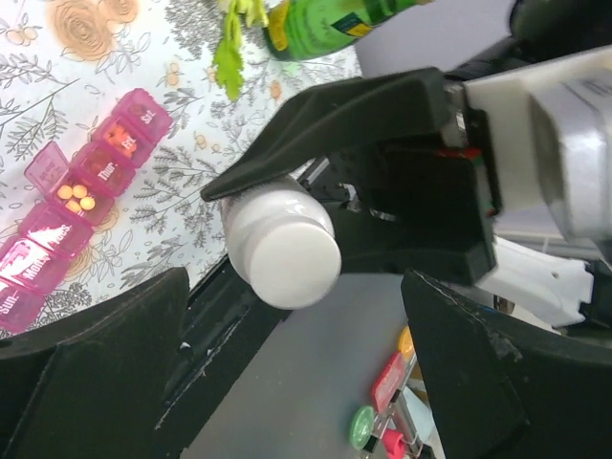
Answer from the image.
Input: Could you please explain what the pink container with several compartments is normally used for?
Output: It is normally used to sort pills by the day they should be taken.
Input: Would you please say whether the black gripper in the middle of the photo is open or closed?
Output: Partly open, around a white object
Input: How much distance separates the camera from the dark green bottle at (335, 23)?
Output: 369 millimetres
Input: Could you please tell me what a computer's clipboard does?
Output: It temporarily holds copied or cut content so that it can be pasted elsewhere.
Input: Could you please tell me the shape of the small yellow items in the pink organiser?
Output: Small and rounded
